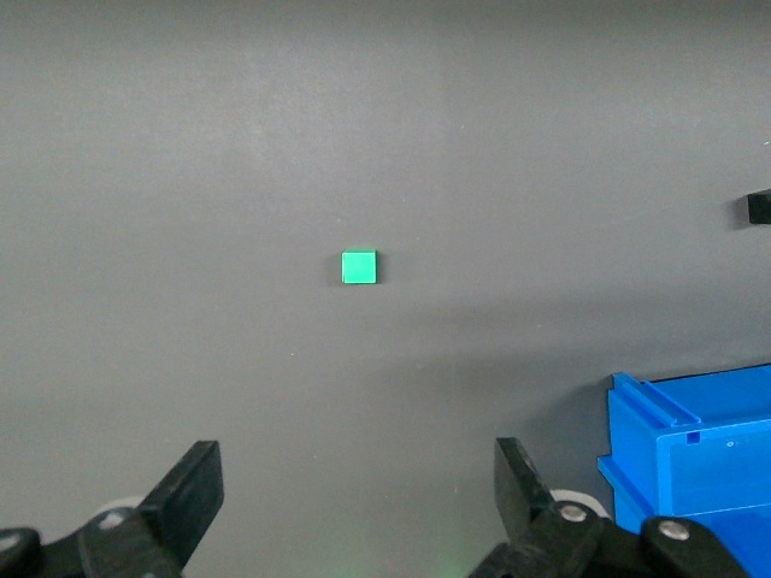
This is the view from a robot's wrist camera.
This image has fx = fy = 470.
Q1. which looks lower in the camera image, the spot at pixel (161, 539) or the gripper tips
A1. the spot at pixel (161, 539)

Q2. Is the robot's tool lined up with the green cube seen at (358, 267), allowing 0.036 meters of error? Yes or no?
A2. no

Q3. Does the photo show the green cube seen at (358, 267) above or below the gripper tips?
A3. above

